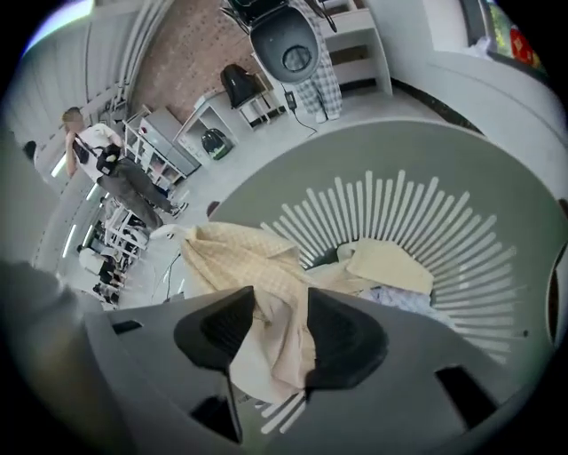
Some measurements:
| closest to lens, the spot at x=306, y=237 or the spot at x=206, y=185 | the spot at x=306, y=237 |
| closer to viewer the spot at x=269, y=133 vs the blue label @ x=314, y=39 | no blue label visible |
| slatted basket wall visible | yes |
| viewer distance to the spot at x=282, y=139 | 95.6 cm |
